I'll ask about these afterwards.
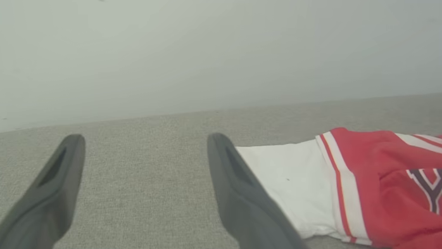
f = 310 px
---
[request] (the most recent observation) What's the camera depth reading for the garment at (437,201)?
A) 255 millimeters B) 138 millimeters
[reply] A)
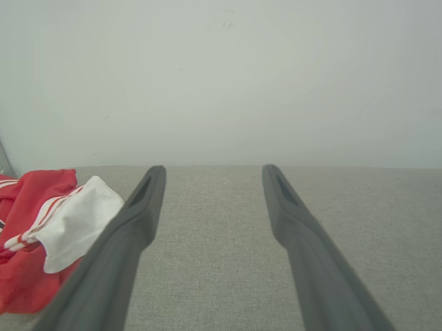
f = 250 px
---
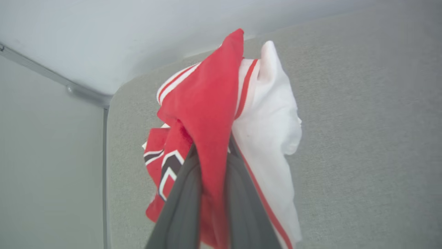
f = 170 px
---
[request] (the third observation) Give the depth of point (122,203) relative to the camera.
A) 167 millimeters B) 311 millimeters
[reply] B)
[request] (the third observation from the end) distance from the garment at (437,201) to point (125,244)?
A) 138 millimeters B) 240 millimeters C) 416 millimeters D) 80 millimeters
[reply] B)
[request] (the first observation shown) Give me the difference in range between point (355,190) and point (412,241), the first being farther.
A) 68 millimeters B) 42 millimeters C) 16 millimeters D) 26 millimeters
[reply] B)
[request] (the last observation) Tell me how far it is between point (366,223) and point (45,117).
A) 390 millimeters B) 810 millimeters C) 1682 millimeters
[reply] B)
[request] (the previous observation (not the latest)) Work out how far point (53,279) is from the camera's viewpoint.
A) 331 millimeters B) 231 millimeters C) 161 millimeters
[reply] B)
